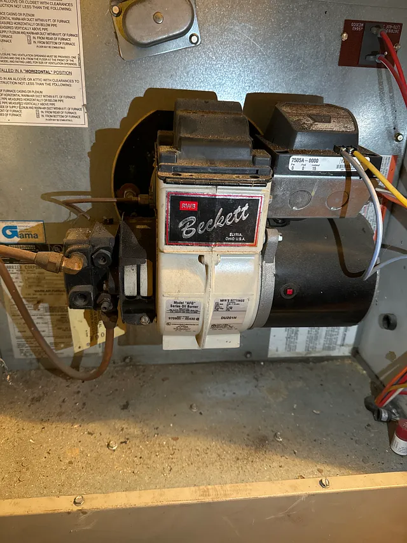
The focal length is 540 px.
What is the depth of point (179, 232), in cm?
60.4
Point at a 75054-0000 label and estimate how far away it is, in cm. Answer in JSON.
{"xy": [318, 163], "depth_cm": 64.8}
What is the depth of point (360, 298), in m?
0.714
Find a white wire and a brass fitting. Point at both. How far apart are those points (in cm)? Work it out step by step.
White wire: pixel (376, 211), depth ≈ 63.7 cm
Brass fitting: pixel (59, 262), depth ≈ 65.5 cm
Offset across the image ≈ 38.7 cm
Depth offset = 65.5 - 63.7 = 1.8 cm
Total distance = √(offset across the image² + depth offset²) = √(38.7² + 1.8²) = 38.7 cm
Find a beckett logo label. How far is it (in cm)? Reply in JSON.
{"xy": [212, 219], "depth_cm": 60.1}
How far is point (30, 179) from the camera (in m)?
0.768
